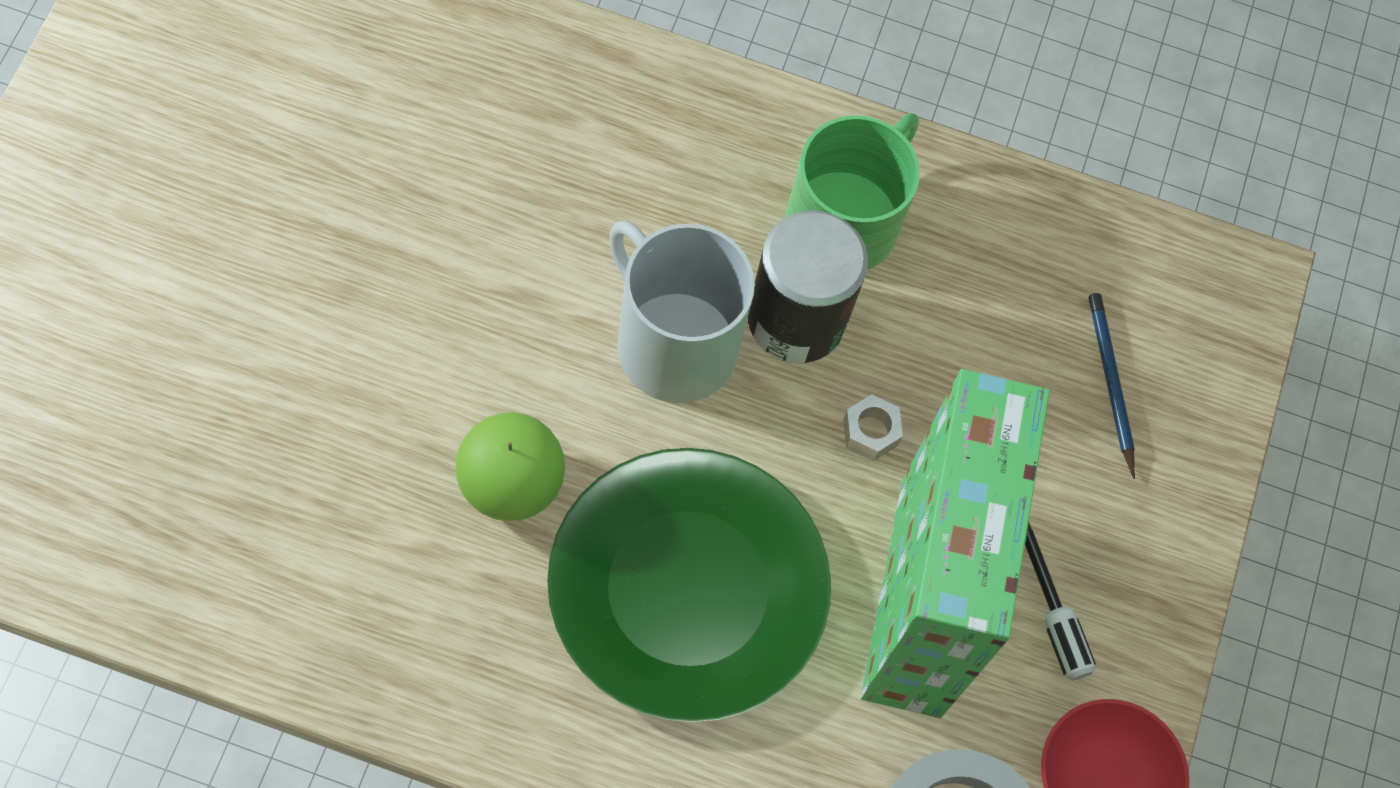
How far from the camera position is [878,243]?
147.2cm

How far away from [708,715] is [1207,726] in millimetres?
1030

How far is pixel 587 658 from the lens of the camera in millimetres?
1363

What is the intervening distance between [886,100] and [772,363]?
1.072 m

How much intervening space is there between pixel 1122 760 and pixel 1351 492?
3.499ft

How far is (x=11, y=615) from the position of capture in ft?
4.455

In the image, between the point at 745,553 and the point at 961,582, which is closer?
the point at 961,582

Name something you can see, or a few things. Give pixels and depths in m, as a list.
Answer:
- plate (689,584): 1.402 m
- nut (879,413): 1.456 m

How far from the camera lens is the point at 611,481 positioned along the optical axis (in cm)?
141.2

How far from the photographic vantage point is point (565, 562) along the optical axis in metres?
1.388

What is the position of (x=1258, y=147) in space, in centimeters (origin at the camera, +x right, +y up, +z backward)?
(69.8, 30.8, -249.6)

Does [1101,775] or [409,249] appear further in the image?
[409,249]

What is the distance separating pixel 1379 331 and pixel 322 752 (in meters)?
1.336

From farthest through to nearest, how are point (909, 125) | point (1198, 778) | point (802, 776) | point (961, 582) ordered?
point (1198, 778), point (909, 125), point (802, 776), point (961, 582)

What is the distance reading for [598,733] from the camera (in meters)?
1.361

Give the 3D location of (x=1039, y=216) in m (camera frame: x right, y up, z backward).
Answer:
(0.262, 0.137, -1.541)

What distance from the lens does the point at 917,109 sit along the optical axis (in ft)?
8.121

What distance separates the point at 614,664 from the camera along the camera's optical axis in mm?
1367
